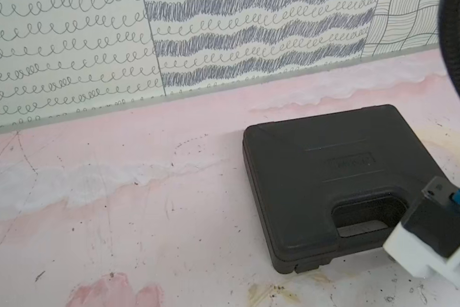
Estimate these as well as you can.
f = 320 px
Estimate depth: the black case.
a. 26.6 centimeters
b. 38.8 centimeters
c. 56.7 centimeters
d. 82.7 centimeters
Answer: b
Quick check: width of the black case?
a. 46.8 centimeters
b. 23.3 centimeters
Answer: b
